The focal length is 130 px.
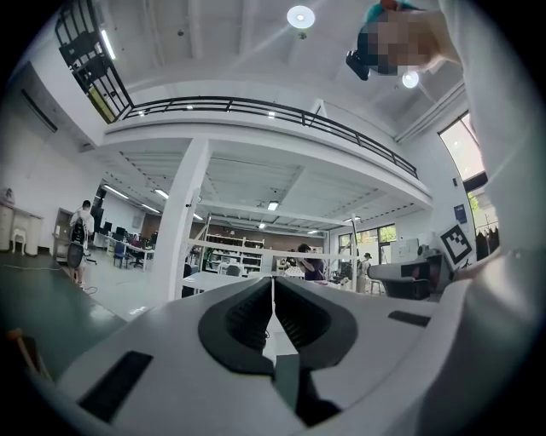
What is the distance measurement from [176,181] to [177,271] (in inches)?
36.19

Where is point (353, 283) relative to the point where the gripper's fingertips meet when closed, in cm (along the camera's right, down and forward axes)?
(100.1, 79.4, 121.0)

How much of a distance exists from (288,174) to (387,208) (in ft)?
12.009

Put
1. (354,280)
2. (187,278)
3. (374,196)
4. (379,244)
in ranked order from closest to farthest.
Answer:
(187,278)
(354,280)
(374,196)
(379,244)

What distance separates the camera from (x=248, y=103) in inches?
77.50

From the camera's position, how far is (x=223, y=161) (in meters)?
2.161

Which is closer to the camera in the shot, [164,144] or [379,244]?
[164,144]

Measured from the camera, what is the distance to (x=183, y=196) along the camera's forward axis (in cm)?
114.1

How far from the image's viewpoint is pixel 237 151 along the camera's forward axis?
155.9 centimetres

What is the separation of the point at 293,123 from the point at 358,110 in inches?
112.94

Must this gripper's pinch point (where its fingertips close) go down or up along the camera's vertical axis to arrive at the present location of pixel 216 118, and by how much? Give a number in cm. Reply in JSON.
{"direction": "up", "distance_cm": 128.7}

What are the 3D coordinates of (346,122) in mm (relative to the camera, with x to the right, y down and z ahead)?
(2098, -2609, 2832)

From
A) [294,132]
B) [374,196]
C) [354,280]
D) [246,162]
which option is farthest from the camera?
[374,196]

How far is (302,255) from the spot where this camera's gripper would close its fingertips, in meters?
1.317

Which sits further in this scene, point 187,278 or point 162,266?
point 187,278

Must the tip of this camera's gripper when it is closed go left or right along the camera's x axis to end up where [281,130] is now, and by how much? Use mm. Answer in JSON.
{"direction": "right", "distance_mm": 117}

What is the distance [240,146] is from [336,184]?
2086mm

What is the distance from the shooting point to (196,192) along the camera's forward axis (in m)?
1.283

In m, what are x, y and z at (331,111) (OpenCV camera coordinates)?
(1.623, -2.812, 2.753)

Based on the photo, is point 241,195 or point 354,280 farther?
point 241,195

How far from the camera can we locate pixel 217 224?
507.5cm

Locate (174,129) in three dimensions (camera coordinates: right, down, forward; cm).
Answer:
(-132.1, -118.2, 131.3)

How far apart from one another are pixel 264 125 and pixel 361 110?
3283 millimetres

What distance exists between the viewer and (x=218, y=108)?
175.6 cm

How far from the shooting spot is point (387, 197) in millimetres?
2792

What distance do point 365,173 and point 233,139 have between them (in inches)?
76.69

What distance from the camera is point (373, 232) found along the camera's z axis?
4.278 m
